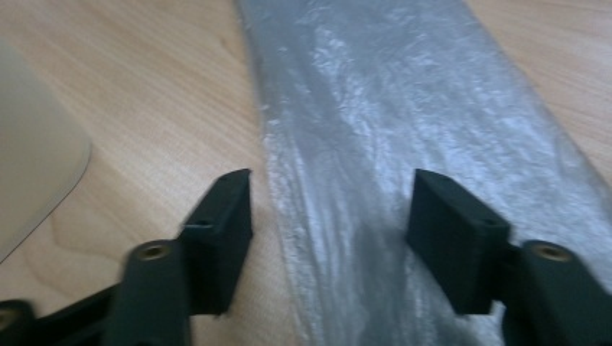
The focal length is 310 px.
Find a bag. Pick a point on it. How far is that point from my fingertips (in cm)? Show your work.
Where the fingertips would meet: at (329, 191), depth ~ 11.2 cm
Bag: at (404, 108), depth ~ 13.4 cm
Ahead = object depth - fingertip depth = 13.4 - 11.2 = 2.2 cm
Right of the fingertips ~ 3.4 cm
Down from the fingertips ~ -3.4 cm
Total distance = sqrt(ahead**2 + right**2 + down**2) = sqrt(2.2**2 + 3.4**2 + (-3.4)**2) = 5.3 cm
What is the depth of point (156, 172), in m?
0.119
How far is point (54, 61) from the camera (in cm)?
14.8
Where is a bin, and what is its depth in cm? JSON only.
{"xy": [35, 165], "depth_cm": 10.0}
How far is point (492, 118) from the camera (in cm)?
13.2
